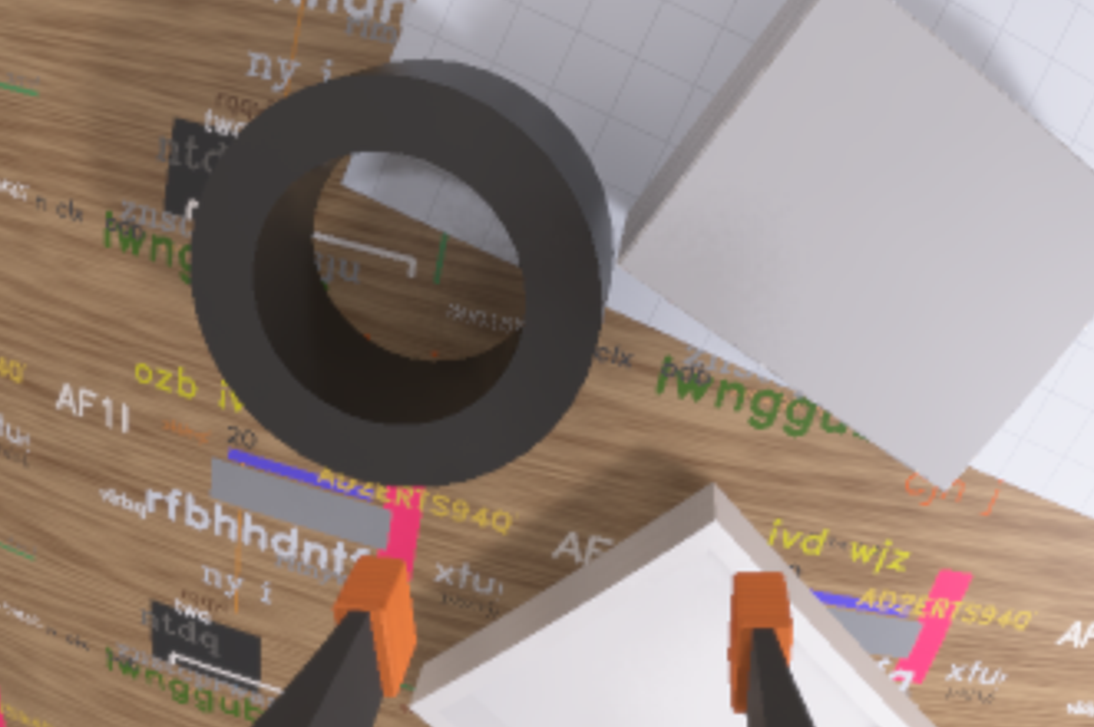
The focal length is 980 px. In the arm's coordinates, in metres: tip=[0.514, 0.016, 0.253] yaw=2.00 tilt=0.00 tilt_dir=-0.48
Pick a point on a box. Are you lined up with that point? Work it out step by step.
Box: at (884, 226)
Where the gripper would land: (619, 311)
Error right in the image ≈ 0.068 m
Error up in the image ≈ 0.041 m
Image right, in the arm's axes = (cos(yaw), sin(yaw)) = (cos(2.00), sin(2.00)) = (-0.416, 0.909)
Image up, in the arm's axes = (-sin(yaw), cos(yaw)) = (-0.909, -0.416)
Move = error right × image right + error up × image up = 0.068 × (-0.416, 0.909) + 0.041 × (-0.909, -0.416) = (-0.066, 0.045) m
Target = tip + move = (0.514, 0.016) + (-0.066, 0.045) = (0.448, 0.061) m
Length of the move = √((-0.066)² + 0.045²) = 0.080 m
Lined up (within 0.02 m)? 0.080 ≥ 0.02, so no
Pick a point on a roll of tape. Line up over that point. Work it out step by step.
Roll of tape: at (322, 351)
Where the gripper would land: (619, 311)
Error right in the image ≈ -0.087 m
Error up in the image ≈ -0.005 m
Image right, in the arm's axes = (cos(yaw), sin(yaw)) = (cos(2.00), sin(2.00)) = (-0.416, 0.909)
Image up, in the arm's axes = (-sin(yaw), cos(yaw)) = (-0.909, -0.416)
Move = error right × image right + error up × image up = -0.087 × (-0.416, 0.909) + (-0.005) × (-0.909, -0.416) = (0.041, -0.077) m
Target = tip + move = (0.514, 0.016) + (0.041, -0.077) = (0.555, -0.061) m
Length of the move = √(0.041² + (-0.077)²) = 0.087 m
Lined up to begin with (within 0.02 m)? 0.087 ≥ 0.02, so no
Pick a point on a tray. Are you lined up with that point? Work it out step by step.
Tray: at (665, 705)
Where the gripper would land: (619, 311)
Error right in the image ≈ 0.017 m
Error up in the image ≈ -0.156 m
Image right, in the arm's axes = (cos(yaw), sin(yaw)) = (cos(2.00), sin(2.00)) = (-0.416, 0.909)
Image up, in the arm's axes = (-sin(yaw), cos(yaw)) = (-0.909, -0.416)
Move = error right × image right + error up × image up = 0.017 × (-0.416, 0.909) + (-0.156) × (-0.909, -0.416) = (0.135, 0.080) m
Target = tip + move = (0.514, 0.016) + (0.135, 0.080) = (0.649, 0.096) m
Length of the move = √(0.135² + 0.080²) = 0.157 m
Lined up (within 0.02 m)? 0.157 ≥ 0.02, so no
